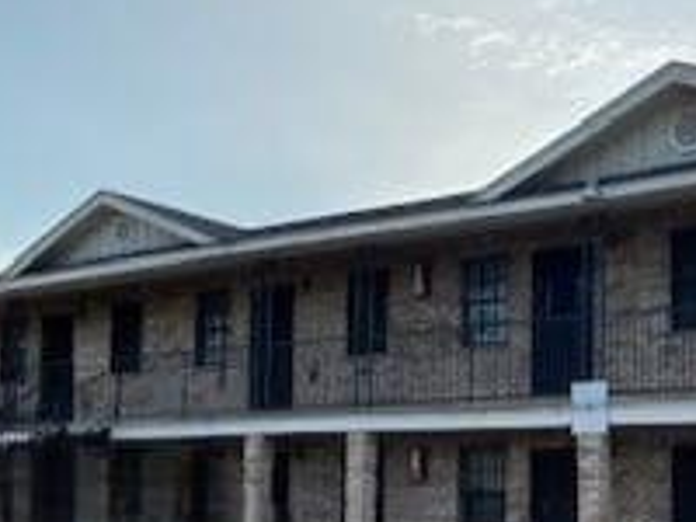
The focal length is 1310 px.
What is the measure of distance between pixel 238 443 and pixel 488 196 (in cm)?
705

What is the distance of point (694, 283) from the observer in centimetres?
1491

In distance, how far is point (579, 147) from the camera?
15630 millimetres

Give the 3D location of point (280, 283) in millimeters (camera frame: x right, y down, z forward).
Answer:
(-982, 336, 20095)

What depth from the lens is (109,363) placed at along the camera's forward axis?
22.8m

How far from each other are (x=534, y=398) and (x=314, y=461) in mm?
5439

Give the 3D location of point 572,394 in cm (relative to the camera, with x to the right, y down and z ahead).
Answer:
(249, 148, 1428)

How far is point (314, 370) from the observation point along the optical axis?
63.5 ft

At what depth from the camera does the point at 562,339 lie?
53.3ft

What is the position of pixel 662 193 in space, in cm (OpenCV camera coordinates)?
(342, -73, 1385)

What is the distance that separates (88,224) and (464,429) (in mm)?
9509

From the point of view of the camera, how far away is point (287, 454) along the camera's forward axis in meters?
20.2

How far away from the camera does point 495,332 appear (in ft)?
56.0

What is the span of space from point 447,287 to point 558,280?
1799mm

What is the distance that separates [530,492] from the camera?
16.7 m

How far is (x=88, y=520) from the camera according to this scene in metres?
21.7
